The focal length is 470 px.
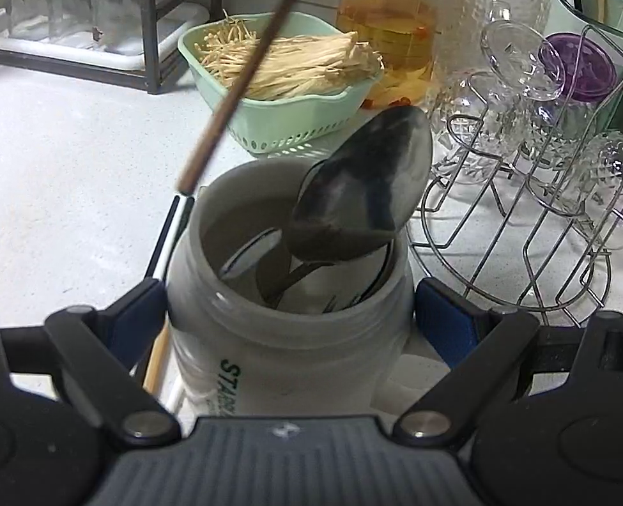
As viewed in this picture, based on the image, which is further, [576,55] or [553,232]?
[553,232]

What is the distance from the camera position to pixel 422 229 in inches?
12.68

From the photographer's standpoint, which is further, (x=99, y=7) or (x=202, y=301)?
(x=99, y=7)

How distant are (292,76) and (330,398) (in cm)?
24.8

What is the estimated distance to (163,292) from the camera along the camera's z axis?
0.126 meters

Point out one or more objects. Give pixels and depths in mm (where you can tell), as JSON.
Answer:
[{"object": "white mug", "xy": [291, 329], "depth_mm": 107}, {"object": "wire glass rack", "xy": [556, 188]}]

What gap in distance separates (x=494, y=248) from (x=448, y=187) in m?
0.058

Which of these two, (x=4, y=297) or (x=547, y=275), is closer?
(x=4, y=297)

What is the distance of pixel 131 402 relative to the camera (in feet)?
0.210

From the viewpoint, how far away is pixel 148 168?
331 millimetres

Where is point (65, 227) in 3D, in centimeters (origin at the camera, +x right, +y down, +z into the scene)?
(-16.3, -1.2, 28.4)

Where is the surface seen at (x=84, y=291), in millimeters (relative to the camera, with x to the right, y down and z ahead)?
(-133, 26, 256)

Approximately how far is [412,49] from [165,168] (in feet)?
0.765

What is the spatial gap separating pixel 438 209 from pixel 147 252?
20.3cm

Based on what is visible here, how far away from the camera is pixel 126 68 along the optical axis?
38.4 centimetres

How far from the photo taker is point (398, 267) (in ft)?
0.383

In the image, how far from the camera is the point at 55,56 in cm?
39.1

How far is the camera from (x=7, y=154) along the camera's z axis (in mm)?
320
